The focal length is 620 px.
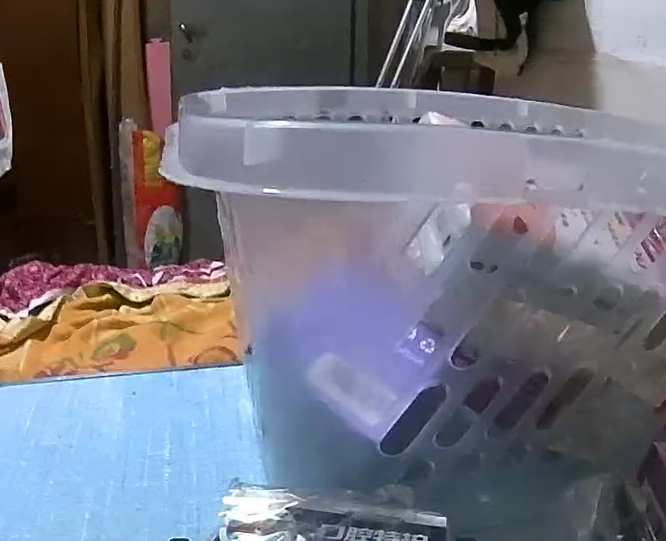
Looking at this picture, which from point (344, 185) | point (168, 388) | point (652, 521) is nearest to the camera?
point (344, 185)

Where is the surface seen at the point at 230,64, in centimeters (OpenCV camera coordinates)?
(-41.8, -89.2, 249.5)

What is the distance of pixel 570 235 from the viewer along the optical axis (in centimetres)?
14.5

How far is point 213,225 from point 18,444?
8.042 ft

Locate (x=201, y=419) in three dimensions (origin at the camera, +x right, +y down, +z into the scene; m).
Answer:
(-0.055, 0.062, 0.249)

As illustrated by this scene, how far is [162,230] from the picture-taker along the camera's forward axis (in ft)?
8.025

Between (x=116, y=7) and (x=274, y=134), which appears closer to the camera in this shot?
(x=274, y=134)

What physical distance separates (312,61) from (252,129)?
8.667ft

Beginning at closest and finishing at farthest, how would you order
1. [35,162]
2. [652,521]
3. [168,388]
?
[652,521]
[168,388]
[35,162]

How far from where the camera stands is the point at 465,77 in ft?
5.110

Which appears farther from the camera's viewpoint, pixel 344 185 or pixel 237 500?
pixel 237 500

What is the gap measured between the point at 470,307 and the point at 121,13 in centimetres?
255.6

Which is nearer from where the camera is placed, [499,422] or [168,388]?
[499,422]

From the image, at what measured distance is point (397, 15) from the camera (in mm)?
2412

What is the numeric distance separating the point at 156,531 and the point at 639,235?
0.174 m

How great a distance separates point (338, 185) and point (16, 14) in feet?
7.462

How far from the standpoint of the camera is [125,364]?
0.816 metres

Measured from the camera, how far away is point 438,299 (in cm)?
14.7

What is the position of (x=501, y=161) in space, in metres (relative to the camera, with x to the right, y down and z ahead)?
(0.035, -0.024, 0.126)

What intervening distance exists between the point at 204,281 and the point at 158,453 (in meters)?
0.905

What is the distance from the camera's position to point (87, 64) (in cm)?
207.9

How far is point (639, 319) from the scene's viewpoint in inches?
6.53

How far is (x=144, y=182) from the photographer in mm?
2366
